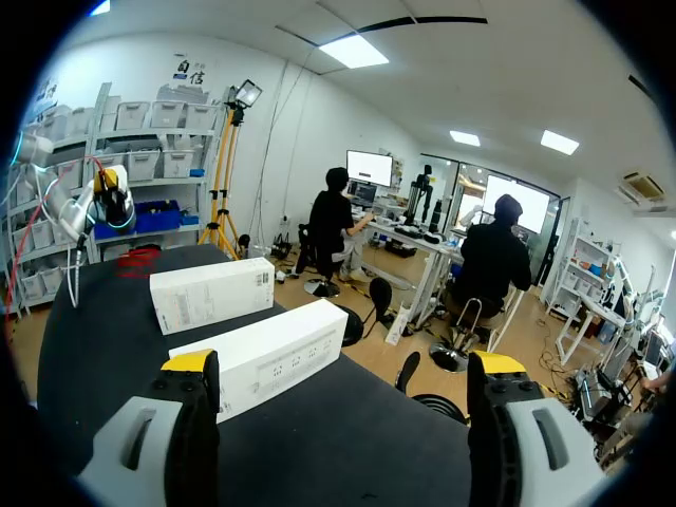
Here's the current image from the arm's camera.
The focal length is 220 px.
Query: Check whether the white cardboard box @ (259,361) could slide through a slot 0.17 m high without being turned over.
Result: Yes
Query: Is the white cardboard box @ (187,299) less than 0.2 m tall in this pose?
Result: Yes
